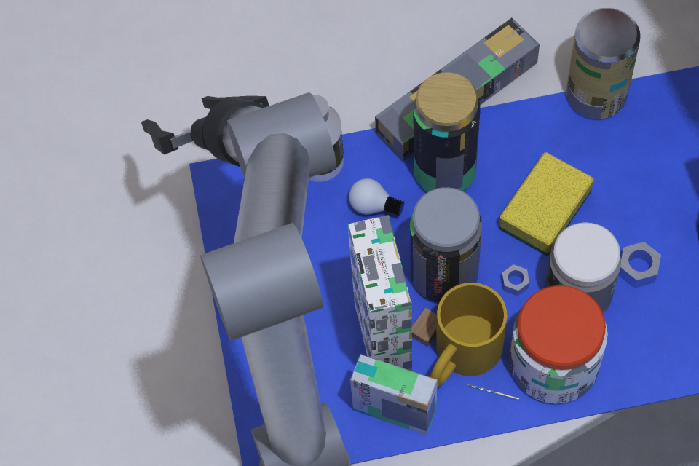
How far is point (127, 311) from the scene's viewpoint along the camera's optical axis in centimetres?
167.1

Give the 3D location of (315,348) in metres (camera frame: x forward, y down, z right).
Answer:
(1.641, 0.117, -0.034)

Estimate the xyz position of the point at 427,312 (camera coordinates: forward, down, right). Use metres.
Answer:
(1.639, 0.080, 0.078)

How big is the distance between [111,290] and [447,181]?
1.197 ft

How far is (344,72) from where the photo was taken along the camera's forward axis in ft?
5.867

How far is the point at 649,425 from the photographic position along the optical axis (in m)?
2.450

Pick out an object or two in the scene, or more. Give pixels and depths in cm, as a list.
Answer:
- nut (642,254): 166.1 cm

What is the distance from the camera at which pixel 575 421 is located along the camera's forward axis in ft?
5.248

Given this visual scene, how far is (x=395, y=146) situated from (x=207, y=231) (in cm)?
21.7

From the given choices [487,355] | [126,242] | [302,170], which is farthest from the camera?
[126,242]

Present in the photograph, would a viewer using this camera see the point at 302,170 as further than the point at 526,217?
No

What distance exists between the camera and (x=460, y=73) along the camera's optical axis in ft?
5.684

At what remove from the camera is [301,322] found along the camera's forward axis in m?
1.258

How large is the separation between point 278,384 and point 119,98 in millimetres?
577

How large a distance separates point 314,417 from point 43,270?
431 millimetres

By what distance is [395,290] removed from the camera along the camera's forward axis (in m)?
1.462

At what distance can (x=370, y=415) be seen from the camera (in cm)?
160.4

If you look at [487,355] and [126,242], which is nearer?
[487,355]
